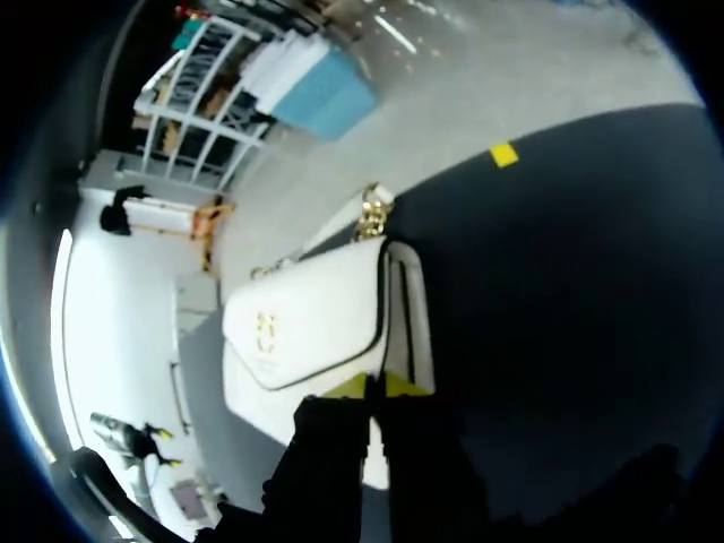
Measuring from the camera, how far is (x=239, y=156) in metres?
2.46

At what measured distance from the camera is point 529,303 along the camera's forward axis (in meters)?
0.11

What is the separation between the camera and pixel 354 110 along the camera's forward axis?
49.19 inches

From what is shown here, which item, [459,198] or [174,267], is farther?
[174,267]

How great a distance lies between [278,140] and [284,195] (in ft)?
2.95

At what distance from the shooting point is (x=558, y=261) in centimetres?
9.9

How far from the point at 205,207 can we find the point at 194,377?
3101 mm

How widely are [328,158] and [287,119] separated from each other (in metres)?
0.42

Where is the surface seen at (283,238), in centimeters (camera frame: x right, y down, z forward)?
(-67.8, -32.6, 170.9)

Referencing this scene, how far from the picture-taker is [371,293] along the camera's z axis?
0.404 ft

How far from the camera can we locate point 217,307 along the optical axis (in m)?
2.65

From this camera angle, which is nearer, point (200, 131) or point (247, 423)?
point (247, 423)

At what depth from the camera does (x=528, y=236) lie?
11.0 cm

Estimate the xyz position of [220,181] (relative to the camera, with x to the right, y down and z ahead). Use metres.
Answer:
(-2.402, -1.563, 2.982)

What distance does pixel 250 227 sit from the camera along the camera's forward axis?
7.157ft

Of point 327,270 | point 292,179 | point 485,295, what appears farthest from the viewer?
point 292,179

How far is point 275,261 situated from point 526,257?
1833mm
